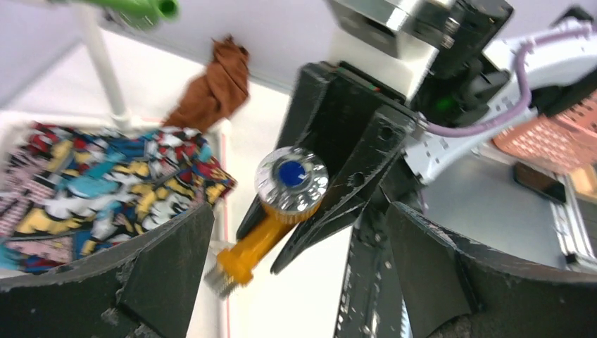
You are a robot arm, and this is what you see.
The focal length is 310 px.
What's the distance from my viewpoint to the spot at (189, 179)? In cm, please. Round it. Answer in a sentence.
Relative to the camera, the spot at (189, 179) sits at a depth of 53 cm.
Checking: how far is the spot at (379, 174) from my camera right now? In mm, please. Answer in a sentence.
The distance between the lens and the spot at (379, 174) is 193 mm.
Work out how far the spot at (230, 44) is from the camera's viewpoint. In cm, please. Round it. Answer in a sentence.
In this image, the depth of the spot at (230, 44) is roughly 75 cm.
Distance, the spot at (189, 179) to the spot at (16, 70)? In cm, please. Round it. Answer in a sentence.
From the spot at (189, 179) to the spot at (16, 70) it is 42 cm.
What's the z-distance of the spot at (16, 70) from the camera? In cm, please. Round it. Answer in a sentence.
In camera coordinates, the spot at (16, 70) has a depth of 59 cm.
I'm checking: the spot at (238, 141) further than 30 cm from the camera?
Yes.
